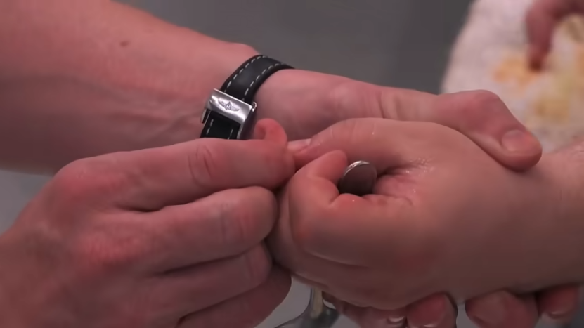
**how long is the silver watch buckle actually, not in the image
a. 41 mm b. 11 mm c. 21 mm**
c

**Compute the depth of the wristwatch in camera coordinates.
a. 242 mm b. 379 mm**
b

